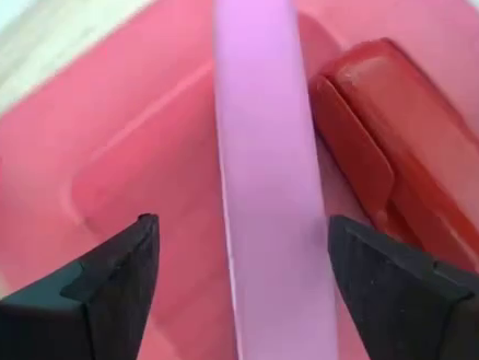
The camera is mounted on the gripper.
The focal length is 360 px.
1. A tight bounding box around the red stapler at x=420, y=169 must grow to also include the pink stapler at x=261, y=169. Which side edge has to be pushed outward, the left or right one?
Left.
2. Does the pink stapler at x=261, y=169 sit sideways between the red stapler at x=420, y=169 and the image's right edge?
No.
